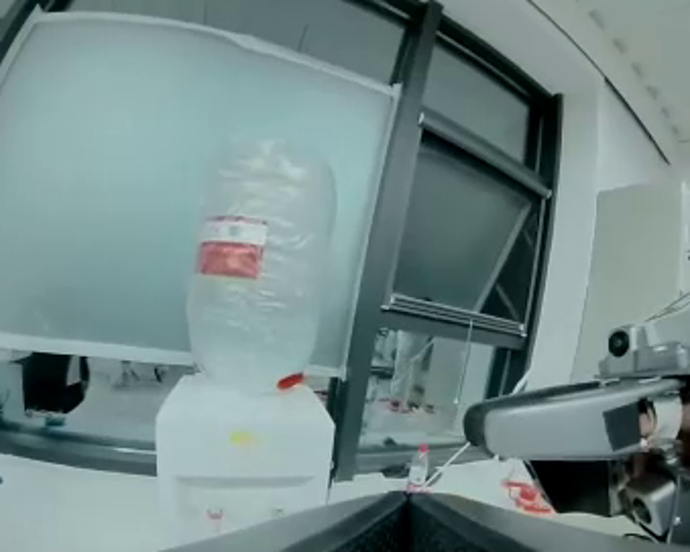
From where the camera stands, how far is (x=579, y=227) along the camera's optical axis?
126.1cm

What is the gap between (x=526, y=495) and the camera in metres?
0.766

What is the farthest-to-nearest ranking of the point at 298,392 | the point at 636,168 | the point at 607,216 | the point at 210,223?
the point at 636,168 > the point at 607,216 > the point at 298,392 > the point at 210,223

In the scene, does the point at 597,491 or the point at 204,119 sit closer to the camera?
the point at 597,491

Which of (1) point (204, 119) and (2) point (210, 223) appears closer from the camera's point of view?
(2) point (210, 223)

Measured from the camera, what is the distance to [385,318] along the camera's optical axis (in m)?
1.132

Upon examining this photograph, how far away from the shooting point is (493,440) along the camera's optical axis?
0.370ft

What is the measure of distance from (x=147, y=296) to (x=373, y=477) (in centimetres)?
108.6

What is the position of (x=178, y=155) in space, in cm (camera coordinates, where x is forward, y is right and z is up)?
(105.0, -58.2, 43.1)

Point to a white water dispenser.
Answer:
(241, 447)

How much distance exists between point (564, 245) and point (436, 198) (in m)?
0.693

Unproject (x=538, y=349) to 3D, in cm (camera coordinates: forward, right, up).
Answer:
(130.1, 95.6, -33.4)

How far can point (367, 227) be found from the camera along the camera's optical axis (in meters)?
1.195

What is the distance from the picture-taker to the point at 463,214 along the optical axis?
1.446 m

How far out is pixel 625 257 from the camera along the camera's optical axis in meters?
0.991

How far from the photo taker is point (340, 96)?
1.235 metres

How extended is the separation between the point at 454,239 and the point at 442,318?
44.5 cm

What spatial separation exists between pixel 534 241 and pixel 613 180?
0.560 meters
